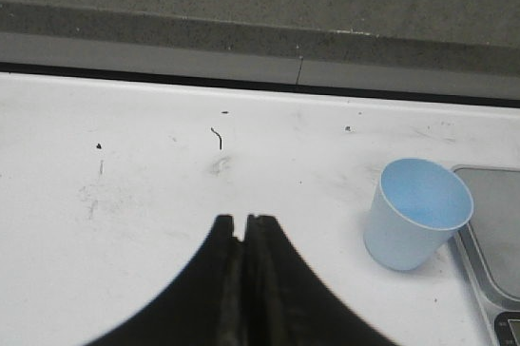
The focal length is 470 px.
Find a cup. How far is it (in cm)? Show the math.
Position in the image: (422, 201)
Edges: (367, 249), (451, 171)
Span in the image = √((451 − 367)² + (249 − 171)²) = 115 px
Physical span ≈ 10.2 cm
Distance from the camera = focal length × physical span / span in the image = 470 × 10.2 / 115 = 41.7 cm
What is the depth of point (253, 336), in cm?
9.1
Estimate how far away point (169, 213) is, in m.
0.44
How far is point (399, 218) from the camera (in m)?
0.37
